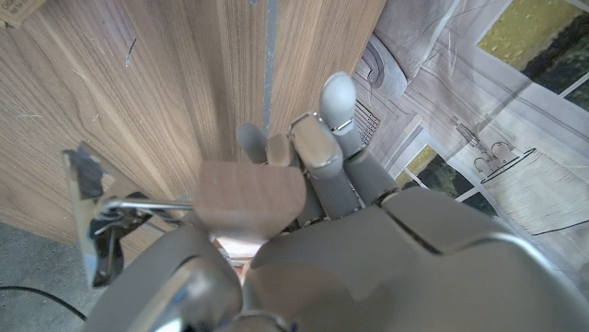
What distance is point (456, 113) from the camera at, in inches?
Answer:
15.6 inches.
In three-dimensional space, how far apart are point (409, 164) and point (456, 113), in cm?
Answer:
15.7 centimeters or so.
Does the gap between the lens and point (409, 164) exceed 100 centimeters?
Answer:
nope
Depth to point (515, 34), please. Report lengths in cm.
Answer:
I'd estimate 29.0 centimeters.
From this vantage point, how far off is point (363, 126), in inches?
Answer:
Roughly 24.0 inches from the viewpoint.
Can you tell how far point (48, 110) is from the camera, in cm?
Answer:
Somewhere near 25.1 centimeters.
